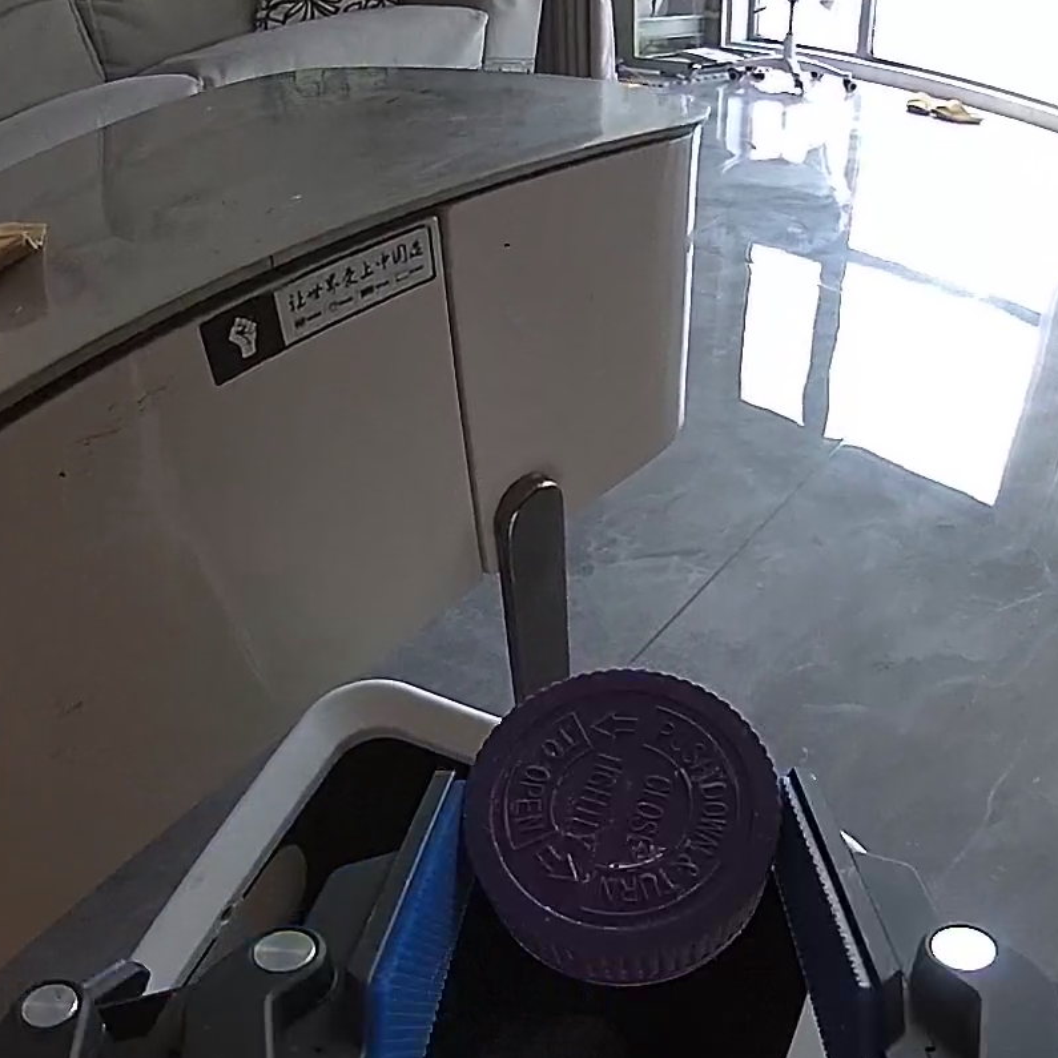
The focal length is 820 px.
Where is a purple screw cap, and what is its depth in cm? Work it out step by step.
Pixel: (623, 824)
Opposite edges: (465, 801), (775, 855)
Span in the image = √((775 − 465)² + (855 − 801)²) = 315 px
Real span ≈ 4.2 cm
Distance from the camera = focal length × real span / span in the image = 820 × 4.2 / 315 = 10.9 cm
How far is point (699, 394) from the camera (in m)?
0.970
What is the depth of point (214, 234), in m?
0.290
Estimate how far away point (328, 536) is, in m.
0.367
